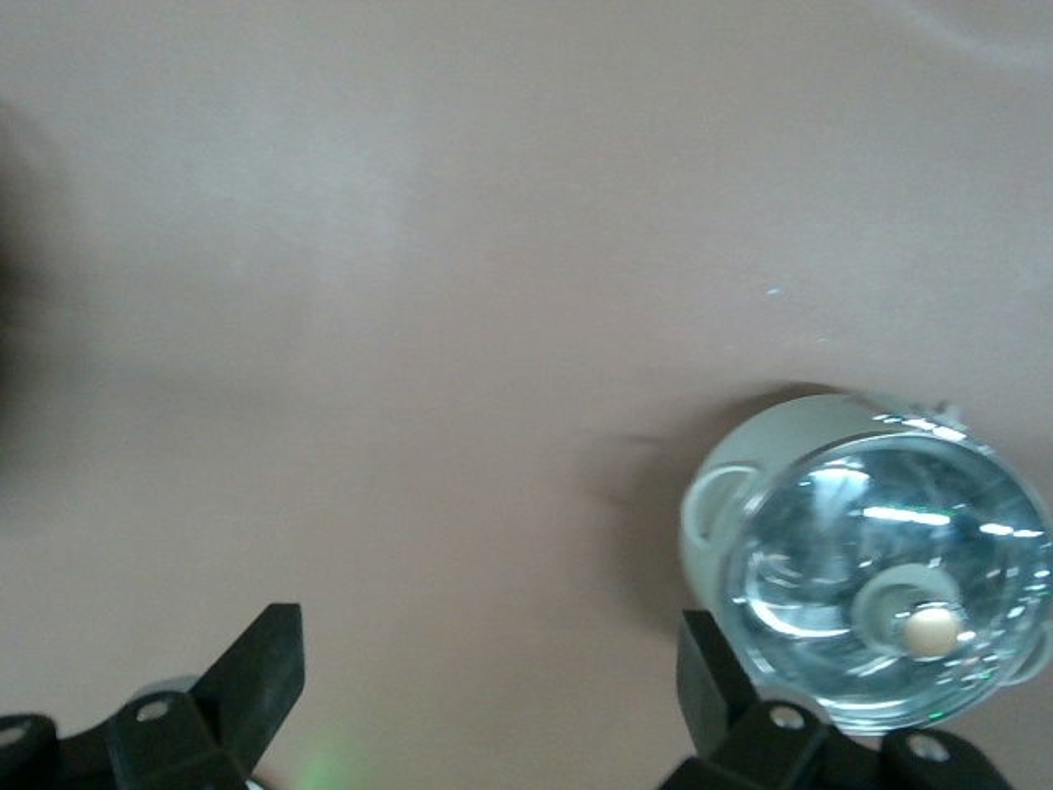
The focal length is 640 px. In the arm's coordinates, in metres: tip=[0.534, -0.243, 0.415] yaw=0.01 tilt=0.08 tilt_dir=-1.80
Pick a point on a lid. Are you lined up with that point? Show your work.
Lid: pixel (886, 580)
Spot straight below the gripper: (529, 393)
Offset right in the image ≈ 0.243 m
Offset up in the image ≈ -0.107 m
Image right, in the arm's axes = (cos(yaw), sin(yaw)) = (cos(0.01), sin(0.01)) = (1.000, 0.010)
Image up, in the arm's axes = (-sin(yaw), cos(yaw)) = (-0.010, 1.000)
Move = offset right * image right + offset up * image up = 0.243 * (1.000, 0.010) + (-0.107) * (-0.010, 1.000) = (0.244, -0.105) m
New position = tip + move = (0.534, -0.243) + (0.244, -0.105) = (0.778, -0.348) m
Length of the move = sqrt(0.244^2 + (-0.105)^2) = 0.266 m
Lined up (within 0.02 m)? 0.266 >= 0.02, so no
